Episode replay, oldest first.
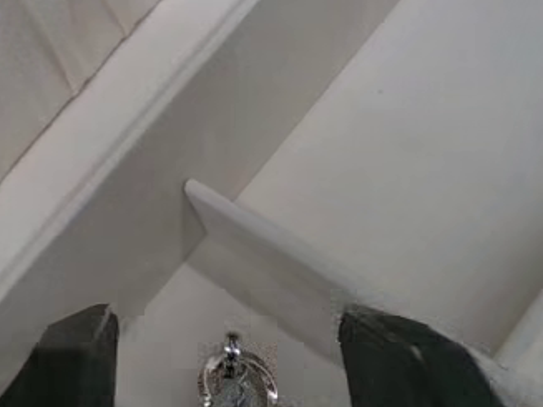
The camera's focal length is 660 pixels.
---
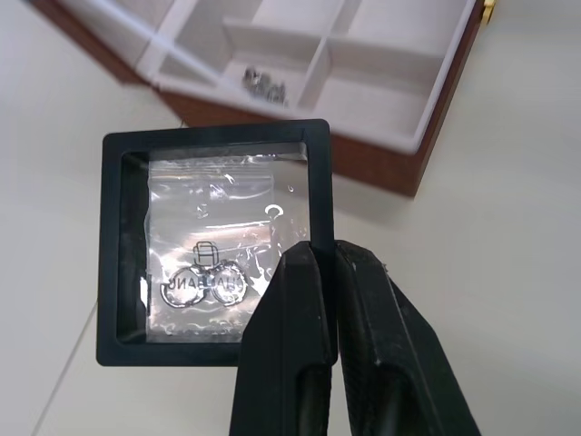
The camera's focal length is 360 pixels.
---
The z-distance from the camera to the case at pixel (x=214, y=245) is 4.3 inches.
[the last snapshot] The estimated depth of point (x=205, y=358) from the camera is 3.9 inches.
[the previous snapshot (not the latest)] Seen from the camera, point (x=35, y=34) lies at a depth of 5.2 inches.
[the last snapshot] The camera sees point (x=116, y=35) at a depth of 8.4 inches.
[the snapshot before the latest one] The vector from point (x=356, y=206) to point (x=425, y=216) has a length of 0.7 inches.
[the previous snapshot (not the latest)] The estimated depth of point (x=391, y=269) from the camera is 6.6 inches.
